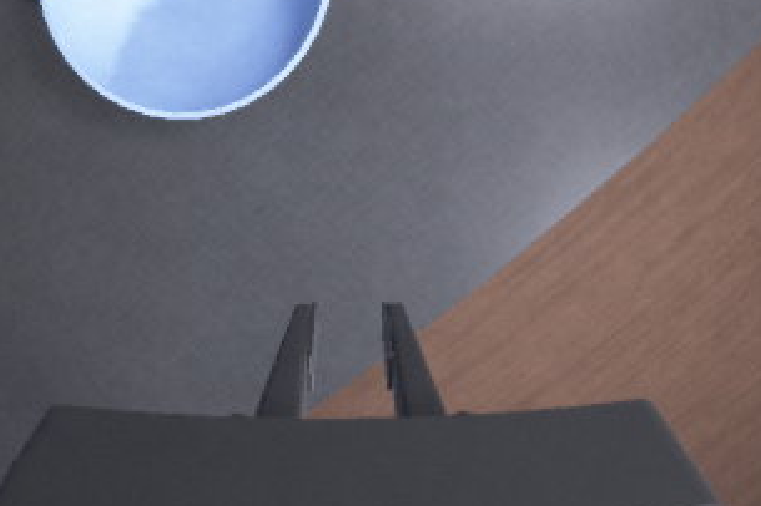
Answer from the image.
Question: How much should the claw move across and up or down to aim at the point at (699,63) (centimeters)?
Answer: 21.7 centimeters to the right, then 4.8 centimeters up

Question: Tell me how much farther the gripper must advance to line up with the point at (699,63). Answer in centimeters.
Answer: 21.4 centimeters

